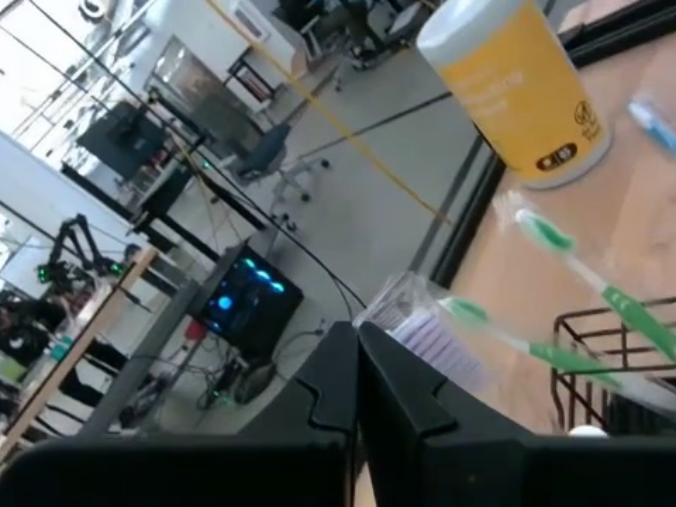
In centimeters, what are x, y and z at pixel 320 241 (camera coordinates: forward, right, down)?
(302.8, -12.2, -7.8)

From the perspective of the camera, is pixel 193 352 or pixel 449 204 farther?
pixel 193 352

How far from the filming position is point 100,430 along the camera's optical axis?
228.9cm

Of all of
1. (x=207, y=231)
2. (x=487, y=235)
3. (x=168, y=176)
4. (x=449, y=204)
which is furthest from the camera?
(x=207, y=231)

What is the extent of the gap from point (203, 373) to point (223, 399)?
27.4cm

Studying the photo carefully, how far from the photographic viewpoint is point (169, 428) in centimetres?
283.0

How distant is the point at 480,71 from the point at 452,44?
0.037 metres

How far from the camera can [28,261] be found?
3.360m

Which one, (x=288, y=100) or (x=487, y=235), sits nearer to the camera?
(x=487, y=235)

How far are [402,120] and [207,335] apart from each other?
2.042 m

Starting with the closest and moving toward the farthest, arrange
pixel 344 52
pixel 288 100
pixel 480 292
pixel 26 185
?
pixel 480 292
pixel 26 185
pixel 344 52
pixel 288 100

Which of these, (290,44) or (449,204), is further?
(290,44)

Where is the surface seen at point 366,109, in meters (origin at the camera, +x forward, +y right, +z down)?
(4.109, 0.251, -1.288)

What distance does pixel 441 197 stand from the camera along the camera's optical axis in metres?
2.324

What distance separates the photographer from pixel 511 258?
49.2cm

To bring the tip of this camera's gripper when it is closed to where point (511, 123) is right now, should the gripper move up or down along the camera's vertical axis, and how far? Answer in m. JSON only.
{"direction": "up", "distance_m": 0.151}

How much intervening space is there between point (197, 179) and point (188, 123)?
450 millimetres

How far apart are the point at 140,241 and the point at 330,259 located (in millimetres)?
1338

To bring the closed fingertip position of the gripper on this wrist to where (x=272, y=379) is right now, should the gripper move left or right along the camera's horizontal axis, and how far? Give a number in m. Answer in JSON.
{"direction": "left", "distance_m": 0.347}

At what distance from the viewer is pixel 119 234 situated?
3030 millimetres

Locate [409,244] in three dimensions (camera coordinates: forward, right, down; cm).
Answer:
(226.5, 34.4, -4.4)

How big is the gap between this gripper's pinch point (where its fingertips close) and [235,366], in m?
2.680

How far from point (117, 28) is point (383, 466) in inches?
236.86

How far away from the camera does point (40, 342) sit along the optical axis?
8.001 feet

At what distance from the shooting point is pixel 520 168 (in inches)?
20.23

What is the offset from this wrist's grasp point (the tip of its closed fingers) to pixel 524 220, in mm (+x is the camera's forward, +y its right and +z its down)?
(120, 88, -36)

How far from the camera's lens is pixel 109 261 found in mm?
2665
